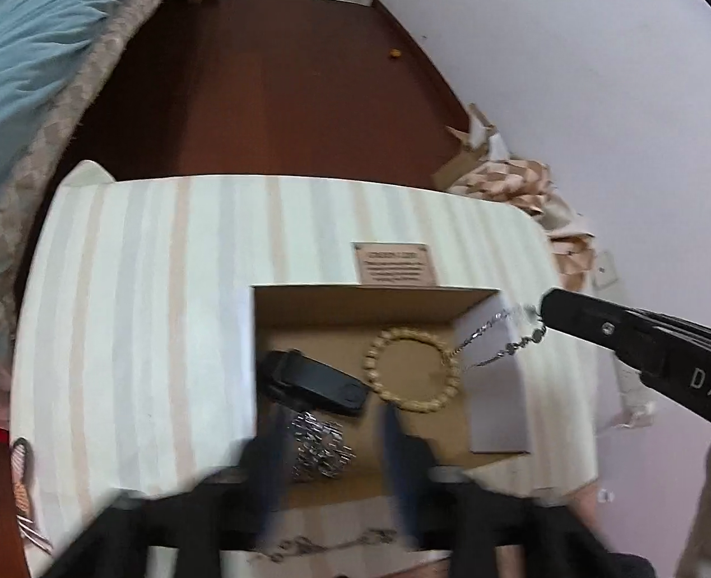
**Question:** For this image, determine the depth of point <408, 47>. In mm, please. No need to be exact.
**Answer:** 1428 mm

**Question:** Estimate how far from the lens point <83, 231> is. In mm, please. No need to be exact.
**Answer:** 231 mm

**Question:** Point <70, 374> from point <41, 289>, distance? In mm, please. No need to be exact.
**Answer:** 86 mm

**Question:** please estimate depth for point <41, 289>
In mm, please. No need to be exact.
**Answer:** 200 mm

**Question:** Where along the depth axis is point <504, 97>, counting from the camera? In mm, please. No need to be exact.
**Answer:** 958 mm

**Question:** How far away from the viewer does point <469, 367> sit? In mm, please. No need to be exact.
**Answer:** 267 mm

